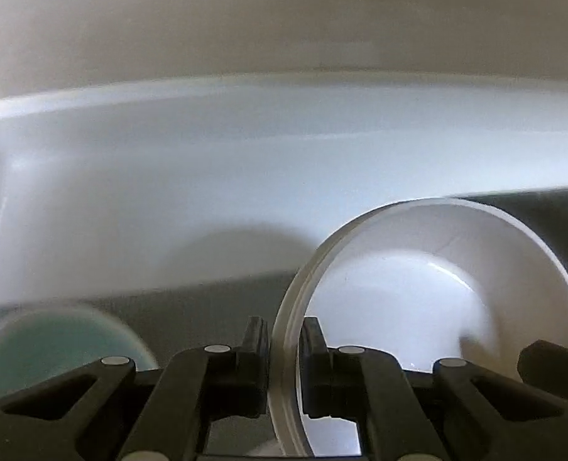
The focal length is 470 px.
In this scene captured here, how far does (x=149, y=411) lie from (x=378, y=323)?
11.3 centimetres

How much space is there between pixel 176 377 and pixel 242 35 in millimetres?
284

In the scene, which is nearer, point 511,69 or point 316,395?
point 316,395

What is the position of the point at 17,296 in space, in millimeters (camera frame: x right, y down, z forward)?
(-185, 47, 286)

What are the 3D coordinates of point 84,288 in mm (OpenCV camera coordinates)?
(-135, 40, 296)

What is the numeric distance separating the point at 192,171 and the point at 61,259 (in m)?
0.123

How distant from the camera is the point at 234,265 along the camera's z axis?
315mm

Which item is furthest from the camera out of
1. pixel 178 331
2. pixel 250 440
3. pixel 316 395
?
pixel 178 331

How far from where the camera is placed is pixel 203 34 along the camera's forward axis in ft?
1.014

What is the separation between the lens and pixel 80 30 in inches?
11.21

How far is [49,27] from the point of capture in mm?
276

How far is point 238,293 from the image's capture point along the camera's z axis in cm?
29.6

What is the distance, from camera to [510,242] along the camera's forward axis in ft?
0.542

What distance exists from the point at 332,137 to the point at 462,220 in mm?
233

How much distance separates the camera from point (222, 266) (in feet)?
1.028

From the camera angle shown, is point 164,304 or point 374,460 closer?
point 374,460

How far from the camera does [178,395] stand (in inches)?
3.17

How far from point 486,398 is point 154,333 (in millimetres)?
232

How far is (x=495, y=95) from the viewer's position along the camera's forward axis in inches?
15.08

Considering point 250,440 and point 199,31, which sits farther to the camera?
point 199,31

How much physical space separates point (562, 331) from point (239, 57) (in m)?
0.282

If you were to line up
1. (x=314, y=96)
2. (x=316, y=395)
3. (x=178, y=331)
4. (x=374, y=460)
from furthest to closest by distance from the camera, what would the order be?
1. (x=314, y=96)
2. (x=178, y=331)
3. (x=316, y=395)
4. (x=374, y=460)

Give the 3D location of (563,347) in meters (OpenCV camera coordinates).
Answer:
(0.099, 0.043, 0.141)
